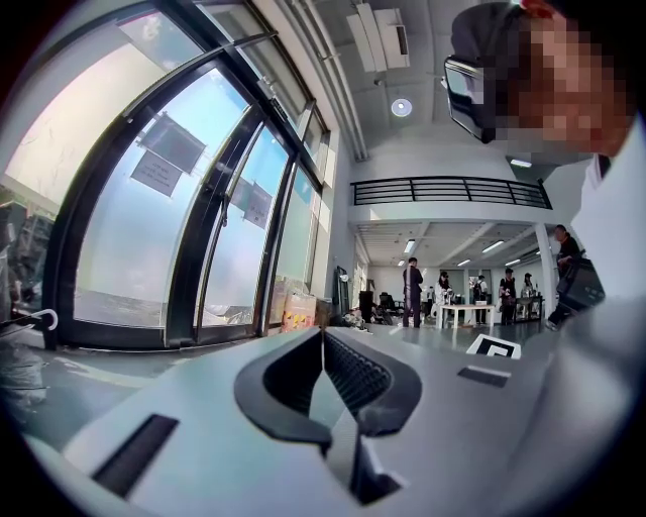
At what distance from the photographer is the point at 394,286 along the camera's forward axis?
18.592ft

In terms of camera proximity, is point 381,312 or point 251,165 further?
point 381,312

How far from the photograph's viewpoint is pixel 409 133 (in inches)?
145.38

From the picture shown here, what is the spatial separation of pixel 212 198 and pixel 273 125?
4.458 feet

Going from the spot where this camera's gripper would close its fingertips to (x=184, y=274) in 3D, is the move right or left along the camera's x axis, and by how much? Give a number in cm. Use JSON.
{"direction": "left", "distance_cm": 94.0}

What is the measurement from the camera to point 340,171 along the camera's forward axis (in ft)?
10.433

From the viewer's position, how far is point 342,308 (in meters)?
2.729

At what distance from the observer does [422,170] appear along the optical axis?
338.2 centimetres

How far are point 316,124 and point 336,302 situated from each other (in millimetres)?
4088

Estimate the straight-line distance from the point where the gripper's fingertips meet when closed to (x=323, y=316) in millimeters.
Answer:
1806

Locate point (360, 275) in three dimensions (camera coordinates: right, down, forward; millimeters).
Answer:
(1501, 651, 5554)

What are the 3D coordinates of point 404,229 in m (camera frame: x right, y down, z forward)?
(2.496, -0.842, 4.167)

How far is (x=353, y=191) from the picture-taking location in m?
4.046

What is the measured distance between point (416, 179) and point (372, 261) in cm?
379.4

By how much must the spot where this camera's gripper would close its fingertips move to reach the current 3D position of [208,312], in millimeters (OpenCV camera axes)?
(-886, 375, 881)

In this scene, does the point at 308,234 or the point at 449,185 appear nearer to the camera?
the point at 308,234

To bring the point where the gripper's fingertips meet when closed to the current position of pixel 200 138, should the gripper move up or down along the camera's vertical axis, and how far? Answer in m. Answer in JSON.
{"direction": "up", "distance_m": 0.973}

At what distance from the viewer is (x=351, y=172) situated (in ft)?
13.613

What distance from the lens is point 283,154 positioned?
178.3 cm

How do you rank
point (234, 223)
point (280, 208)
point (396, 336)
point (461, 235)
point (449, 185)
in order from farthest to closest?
point (461, 235) > point (449, 185) > point (396, 336) > point (280, 208) > point (234, 223)

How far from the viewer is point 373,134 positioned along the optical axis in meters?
4.104

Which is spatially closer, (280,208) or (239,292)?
(239,292)

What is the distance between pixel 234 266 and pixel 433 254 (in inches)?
273.88

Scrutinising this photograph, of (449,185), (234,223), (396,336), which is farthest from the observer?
(449,185)

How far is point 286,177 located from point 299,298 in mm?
1551

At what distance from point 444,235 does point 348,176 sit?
11.242 ft

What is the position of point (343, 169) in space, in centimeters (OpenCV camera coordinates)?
(56.1, -217.7, 338.8)
